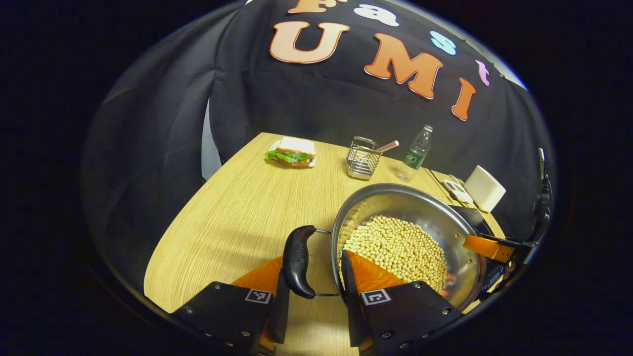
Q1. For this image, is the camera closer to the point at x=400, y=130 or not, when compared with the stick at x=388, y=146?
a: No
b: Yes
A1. a

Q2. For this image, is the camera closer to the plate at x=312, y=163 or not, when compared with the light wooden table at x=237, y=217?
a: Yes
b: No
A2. b

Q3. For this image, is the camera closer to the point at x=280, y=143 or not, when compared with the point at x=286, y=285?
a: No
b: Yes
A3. a

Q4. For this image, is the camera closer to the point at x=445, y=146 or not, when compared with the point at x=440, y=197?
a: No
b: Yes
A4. a

